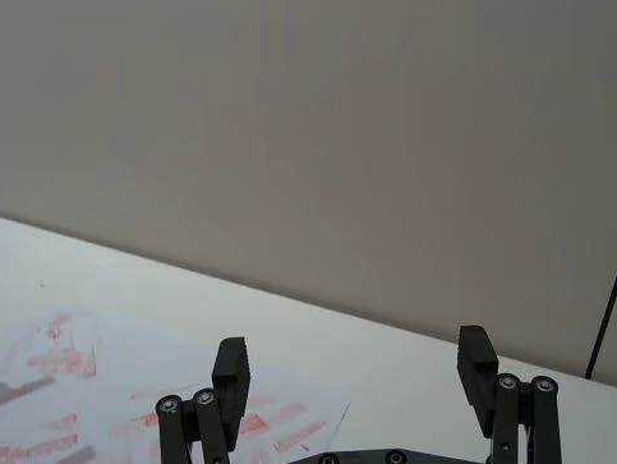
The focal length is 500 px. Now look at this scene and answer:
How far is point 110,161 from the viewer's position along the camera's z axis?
54.8cm

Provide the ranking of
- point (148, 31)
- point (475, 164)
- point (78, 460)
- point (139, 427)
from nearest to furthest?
point (78, 460), point (139, 427), point (475, 164), point (148, 31)

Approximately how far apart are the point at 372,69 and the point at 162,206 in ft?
0.873

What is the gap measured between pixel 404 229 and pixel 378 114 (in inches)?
4.12

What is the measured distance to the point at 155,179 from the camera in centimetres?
53.3

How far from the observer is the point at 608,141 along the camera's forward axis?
0.366m

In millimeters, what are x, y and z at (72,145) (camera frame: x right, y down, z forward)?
(-256, -95, 560)

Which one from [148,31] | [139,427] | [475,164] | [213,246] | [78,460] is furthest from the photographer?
[213,246]

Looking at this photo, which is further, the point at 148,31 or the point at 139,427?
the point at 148,31

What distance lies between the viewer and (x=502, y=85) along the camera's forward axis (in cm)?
38.0

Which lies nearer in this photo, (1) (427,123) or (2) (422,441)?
(2) (422,441)

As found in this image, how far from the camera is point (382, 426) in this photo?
36.5 cm

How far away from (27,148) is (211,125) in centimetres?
24.6

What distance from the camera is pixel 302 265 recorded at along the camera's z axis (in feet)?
1.646

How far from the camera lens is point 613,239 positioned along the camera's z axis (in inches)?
15.22

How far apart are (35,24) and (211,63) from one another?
207 mm

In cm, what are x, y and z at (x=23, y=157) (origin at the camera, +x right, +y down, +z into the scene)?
(-32.6, -8.5, 59.3)

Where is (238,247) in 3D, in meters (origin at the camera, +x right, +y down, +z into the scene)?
(-0.071, 0.015, 0.523)

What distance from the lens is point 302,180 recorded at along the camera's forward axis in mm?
471

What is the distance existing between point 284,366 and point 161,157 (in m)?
0.250

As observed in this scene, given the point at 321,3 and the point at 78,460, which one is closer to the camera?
the point at 78,460

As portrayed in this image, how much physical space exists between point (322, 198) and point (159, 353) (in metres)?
0.194

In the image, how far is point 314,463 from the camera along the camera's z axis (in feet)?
0.367
